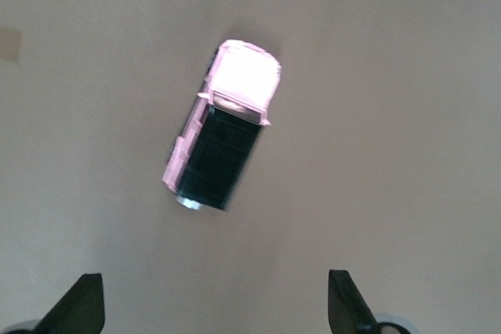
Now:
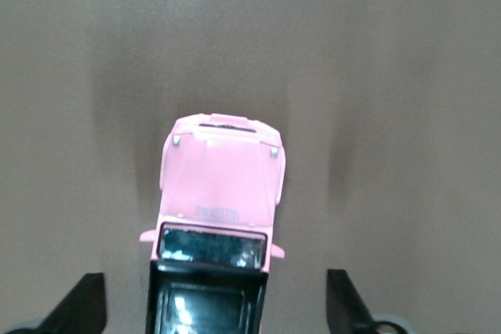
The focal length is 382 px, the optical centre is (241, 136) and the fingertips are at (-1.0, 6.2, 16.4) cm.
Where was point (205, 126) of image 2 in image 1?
[244, 46]
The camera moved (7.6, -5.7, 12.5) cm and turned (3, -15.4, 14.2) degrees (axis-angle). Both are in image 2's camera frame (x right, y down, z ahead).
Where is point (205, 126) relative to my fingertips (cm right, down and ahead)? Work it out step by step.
Same point in image 1: (244, 46)
Lens distortion: small
With the camera's turn undone = (244, 46) rotated by (-3, 15.4, -14.2) degrees = (327, 53)
Shift in x = 327 - 205 = 122 px
Pixels from centre = 327 - 241 = 86 px
Depth = (focal length · move right - pixels from centre · move ahead) / shift = (382 · 7.6 - 86 · 12.5) / 122 = (2903.2 - 1075) / 122 = 1828.2 / 122 = 15.0 cm
Right of the camera = (x - centre x) · depth / focal length = (205 - 241) · 15.0 / 382 = -1.4 cm
Down from the camera = (y - centre y) · depth / focal length = (126 - 136) · 15.0 / 382 = -0.4 cm
Offset = (right, down, depth) - fingertips = (-1.4, -0.4, 15.0) - (-1.0, 6.2, 16.4) = (-0.4, -6.6, -1.4) cm
Between the fingers? no
